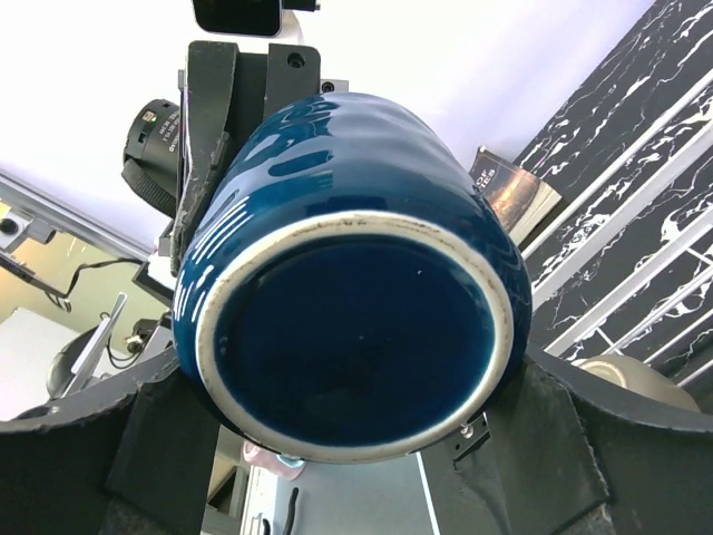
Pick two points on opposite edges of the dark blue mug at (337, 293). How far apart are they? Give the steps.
True span ~ 8.0 cm
Edge pixels: (205, 402), (473, 184)
Span in pixels = sqrt((473 - 205)**2 + (402 - 184)**2) = 345 px
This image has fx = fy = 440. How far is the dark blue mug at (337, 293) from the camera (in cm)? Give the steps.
Distance from the camera = focal length * true span / span in pixels = 440 * 8.0 / 345 = 10.2 cm
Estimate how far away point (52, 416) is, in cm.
7.0
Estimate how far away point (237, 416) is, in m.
0.101
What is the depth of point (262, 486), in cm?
79.7
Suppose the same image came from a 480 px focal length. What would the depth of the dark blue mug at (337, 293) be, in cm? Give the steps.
Distance from the camera = focal length * true span / span in pixels = 480 * 8.0 / 345 = 11.1 cm
